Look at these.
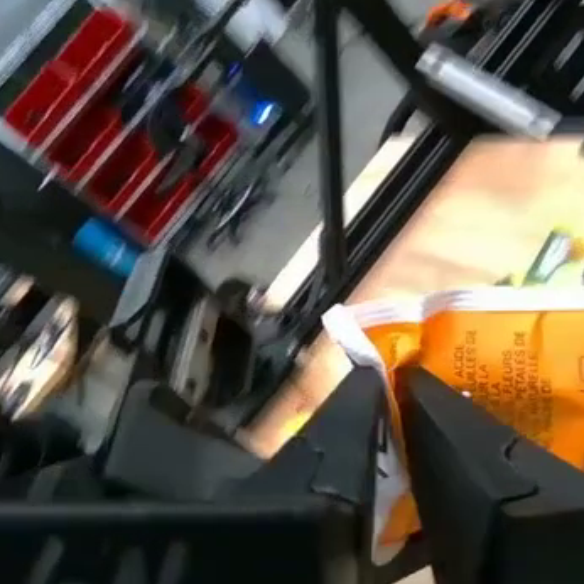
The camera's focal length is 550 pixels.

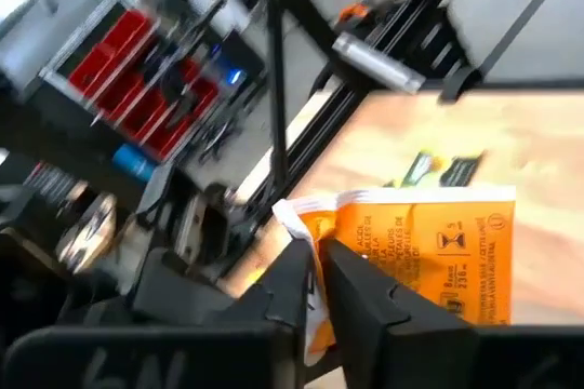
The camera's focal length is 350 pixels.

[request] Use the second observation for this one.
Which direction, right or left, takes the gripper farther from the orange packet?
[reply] Left
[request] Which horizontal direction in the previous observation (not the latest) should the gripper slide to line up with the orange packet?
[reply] Right
